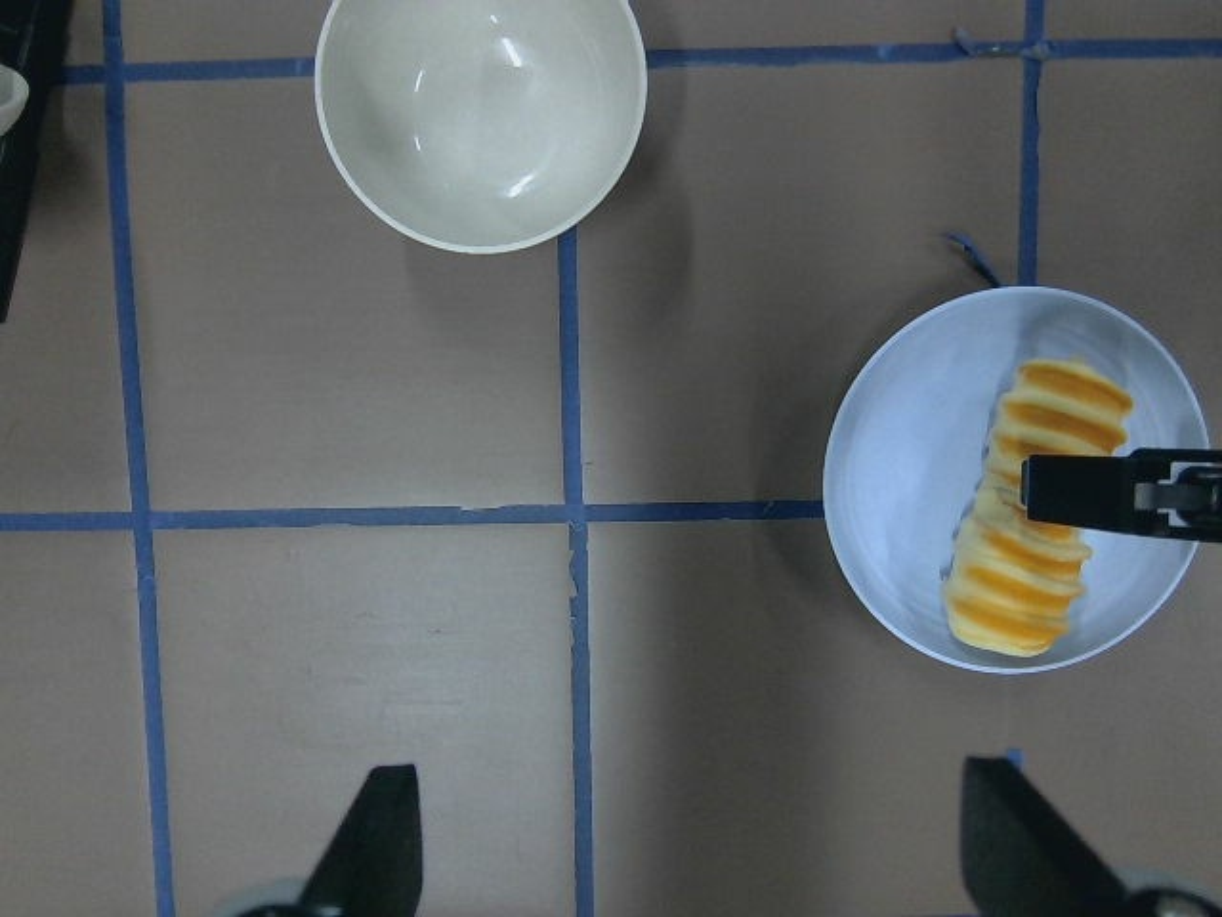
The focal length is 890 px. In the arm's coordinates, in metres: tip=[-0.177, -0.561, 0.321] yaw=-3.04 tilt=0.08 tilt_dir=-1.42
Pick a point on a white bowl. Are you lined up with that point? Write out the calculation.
White bowl: pixel (482, 119)
Where the gripper would land: (646, 545)
Offset right in the image ≈ -0.082 m
Offset up in the image ≈ 0.227 m
Image right, in the arm's axes = (cos(yaw), sin(yaw)) = (cos(-3.04), sin(-3.04)) = (-0.995, -0.101)
Image up, in the arm's axes = (-sin(yaw), cos(yaw)) = (0.101, -0.995)
Move = offset right × image right + offset up × image up = -0.082 × (-0.995, -0.101) + 0.227 × (0.101, -0.995) = (0.105, -0.218) m
Target = tip + move = (-0.177, -0.561) + (0.105, -0.218) = (-0.072, -0.779) m
Length of the move = √(0.105² + (-0.218)²) = 0.242 m
Lined up (within 0.02 m)? 0.242 ≥ 0.02, so no
